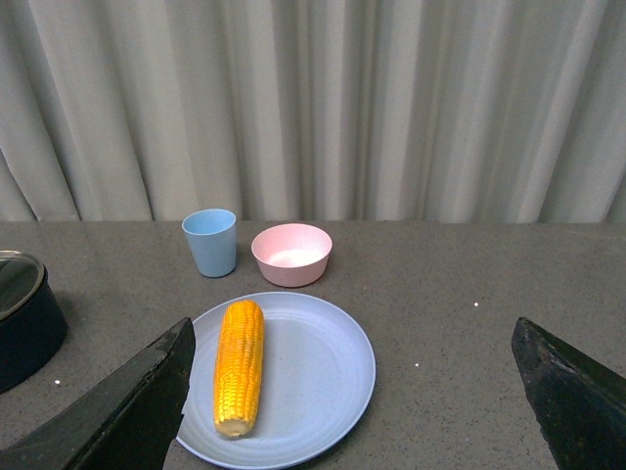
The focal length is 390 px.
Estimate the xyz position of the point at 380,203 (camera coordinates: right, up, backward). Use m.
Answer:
(0.126, 0.069, -0.739)

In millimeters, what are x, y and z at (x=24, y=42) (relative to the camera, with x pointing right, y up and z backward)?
(-455, 310, -609)

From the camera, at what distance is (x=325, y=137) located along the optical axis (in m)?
0.683

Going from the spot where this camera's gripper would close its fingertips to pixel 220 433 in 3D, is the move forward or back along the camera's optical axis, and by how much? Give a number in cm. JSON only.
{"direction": "forward", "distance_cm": 25.0}

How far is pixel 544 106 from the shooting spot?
0.627m

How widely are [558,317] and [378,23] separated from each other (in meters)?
0.500

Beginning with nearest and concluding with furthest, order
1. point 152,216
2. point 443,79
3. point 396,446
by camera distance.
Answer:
point 396,446 → point 443,79 → point 152,216

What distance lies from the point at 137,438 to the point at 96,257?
2.188ft

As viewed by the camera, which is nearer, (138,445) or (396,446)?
(138,445)

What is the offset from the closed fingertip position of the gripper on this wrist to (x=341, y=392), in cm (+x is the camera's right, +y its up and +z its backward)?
(2.1, -13.4, -29.8)

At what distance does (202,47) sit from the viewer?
0.597m

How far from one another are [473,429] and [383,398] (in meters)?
0.088

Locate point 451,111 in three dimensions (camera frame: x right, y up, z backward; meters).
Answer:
(0.235, 0.219, -0.662)

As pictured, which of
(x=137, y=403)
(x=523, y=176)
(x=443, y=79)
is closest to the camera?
(x=137, y=403)

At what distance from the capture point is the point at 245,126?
0.689 meters

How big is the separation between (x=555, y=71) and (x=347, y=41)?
325 mm

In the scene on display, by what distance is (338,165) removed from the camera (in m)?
0.698

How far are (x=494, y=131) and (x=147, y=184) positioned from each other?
64.2 centimetres

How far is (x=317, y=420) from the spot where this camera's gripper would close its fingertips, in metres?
0.313

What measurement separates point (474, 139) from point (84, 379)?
2.164 feet

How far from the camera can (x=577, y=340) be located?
46.8 cm

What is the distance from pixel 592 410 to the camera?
7.4 cm

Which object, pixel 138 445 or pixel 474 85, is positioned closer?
pixel 138 445

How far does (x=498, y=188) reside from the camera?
0.731 metres

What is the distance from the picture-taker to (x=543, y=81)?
0.617 m

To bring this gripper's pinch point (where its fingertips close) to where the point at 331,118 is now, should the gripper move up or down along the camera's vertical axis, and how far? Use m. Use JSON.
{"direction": "up", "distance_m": 0.227}

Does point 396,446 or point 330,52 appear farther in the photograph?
point 330,52
